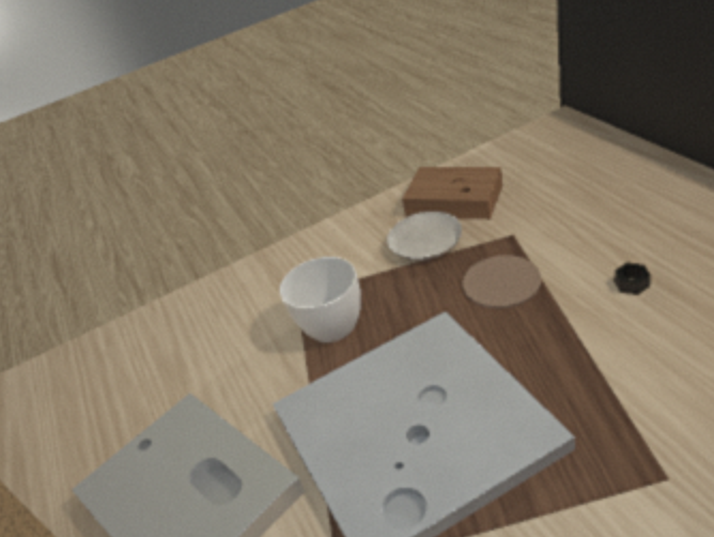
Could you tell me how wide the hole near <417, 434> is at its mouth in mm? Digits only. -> 22
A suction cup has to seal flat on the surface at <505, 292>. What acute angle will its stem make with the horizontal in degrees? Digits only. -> 90
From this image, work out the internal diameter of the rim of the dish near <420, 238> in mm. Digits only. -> 93
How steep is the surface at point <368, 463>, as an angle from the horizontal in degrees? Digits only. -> 0
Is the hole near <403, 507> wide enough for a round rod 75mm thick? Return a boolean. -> false
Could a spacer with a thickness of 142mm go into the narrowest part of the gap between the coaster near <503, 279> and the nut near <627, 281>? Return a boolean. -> false
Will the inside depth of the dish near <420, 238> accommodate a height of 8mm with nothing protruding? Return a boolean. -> true
